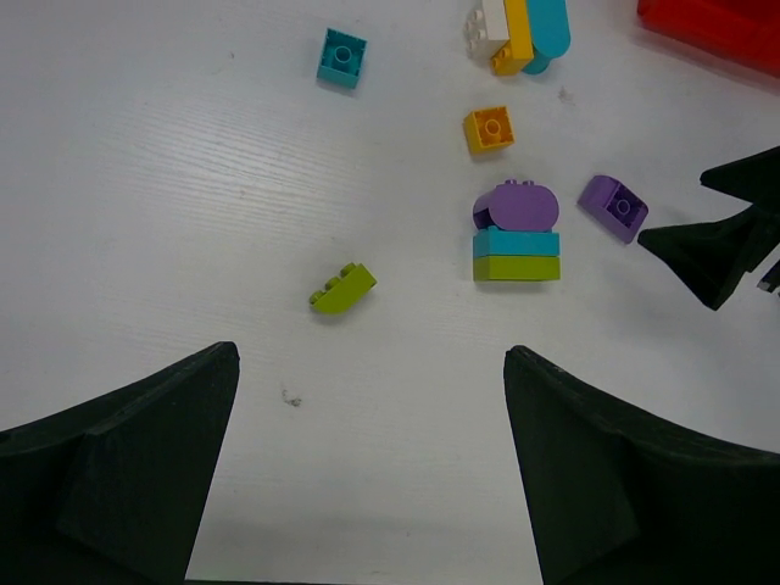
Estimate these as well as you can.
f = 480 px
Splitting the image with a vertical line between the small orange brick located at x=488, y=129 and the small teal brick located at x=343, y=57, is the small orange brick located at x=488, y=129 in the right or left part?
right
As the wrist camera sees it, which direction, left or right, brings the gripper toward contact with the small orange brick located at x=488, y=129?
right
